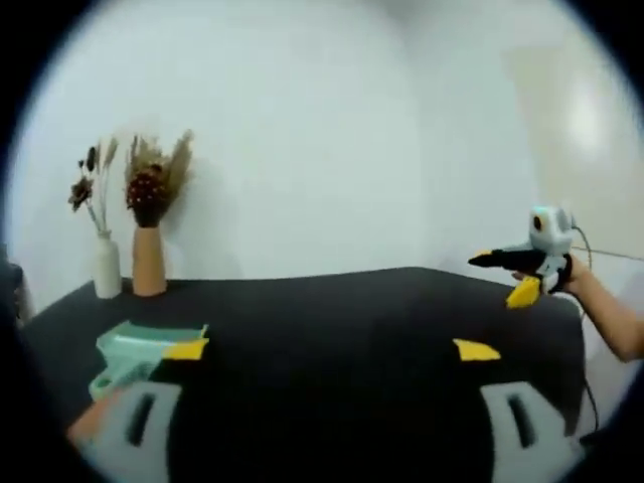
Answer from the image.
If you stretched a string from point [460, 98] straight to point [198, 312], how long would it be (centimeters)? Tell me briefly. Around 107.1 cm.
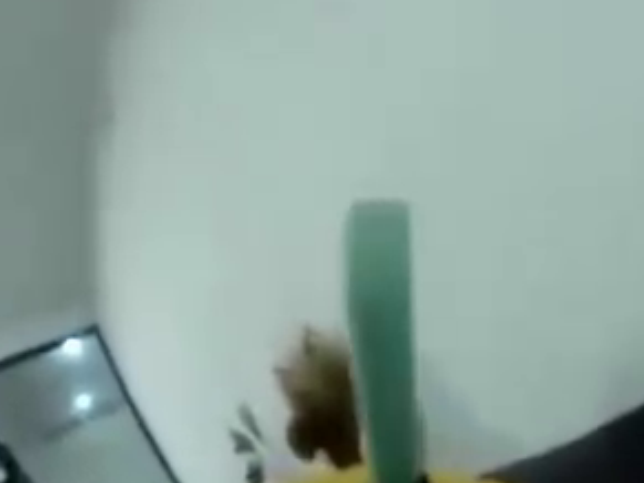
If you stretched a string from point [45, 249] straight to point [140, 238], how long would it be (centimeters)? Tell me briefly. Around 93.8 cm.
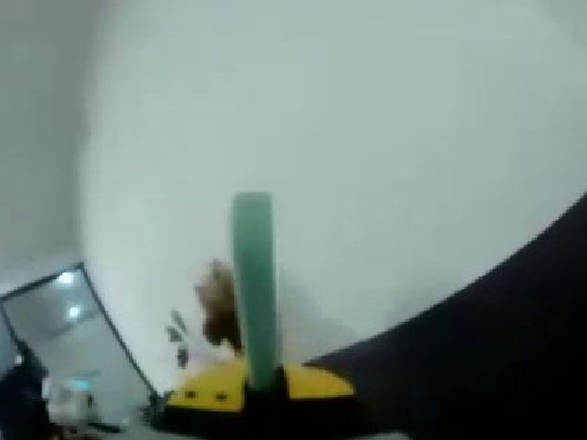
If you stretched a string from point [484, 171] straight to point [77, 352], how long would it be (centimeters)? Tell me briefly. Around 296.8 cm.
